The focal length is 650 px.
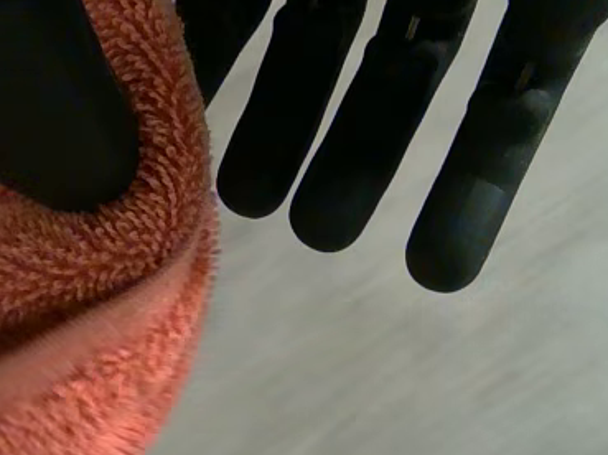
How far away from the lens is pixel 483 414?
558mm

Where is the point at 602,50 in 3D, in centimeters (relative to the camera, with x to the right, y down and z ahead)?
(28.4, -16.9, 66.0)

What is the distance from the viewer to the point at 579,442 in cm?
56.5

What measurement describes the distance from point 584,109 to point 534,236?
0.451 ft

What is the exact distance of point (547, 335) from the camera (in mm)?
583

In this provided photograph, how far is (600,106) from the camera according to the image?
0.645 meters

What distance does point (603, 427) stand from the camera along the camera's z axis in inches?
22.49

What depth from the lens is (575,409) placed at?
1.873 feet

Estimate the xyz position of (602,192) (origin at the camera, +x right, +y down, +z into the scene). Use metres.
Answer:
(0.272, -0.031, 0.624)

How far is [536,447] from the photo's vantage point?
558 millimetres

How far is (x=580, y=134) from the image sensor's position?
0.636 meters

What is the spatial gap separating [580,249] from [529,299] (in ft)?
0.225

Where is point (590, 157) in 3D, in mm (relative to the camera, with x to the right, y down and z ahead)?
(264, -64, 632)

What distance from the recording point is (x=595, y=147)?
0.635 meters

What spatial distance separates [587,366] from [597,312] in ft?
0.163
